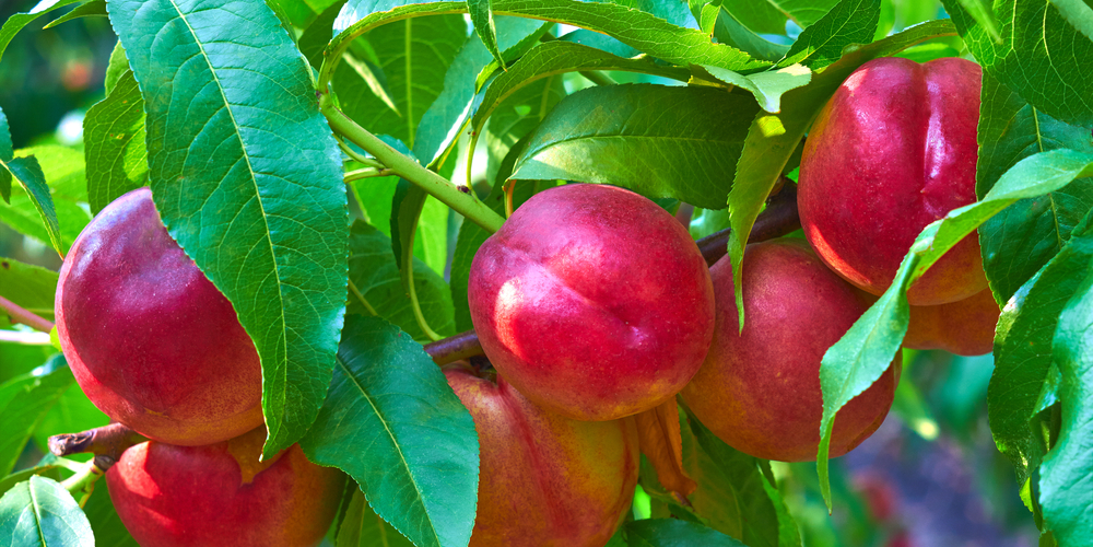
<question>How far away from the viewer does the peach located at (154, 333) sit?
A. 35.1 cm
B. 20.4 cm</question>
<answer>A</answer>
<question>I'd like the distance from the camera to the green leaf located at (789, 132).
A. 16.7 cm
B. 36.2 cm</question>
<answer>B</answer>
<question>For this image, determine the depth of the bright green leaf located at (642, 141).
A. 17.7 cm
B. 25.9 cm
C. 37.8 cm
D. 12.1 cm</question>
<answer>C</answer>
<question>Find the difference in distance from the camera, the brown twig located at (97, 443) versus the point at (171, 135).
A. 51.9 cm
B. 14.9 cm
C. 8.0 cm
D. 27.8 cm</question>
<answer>C</answer>
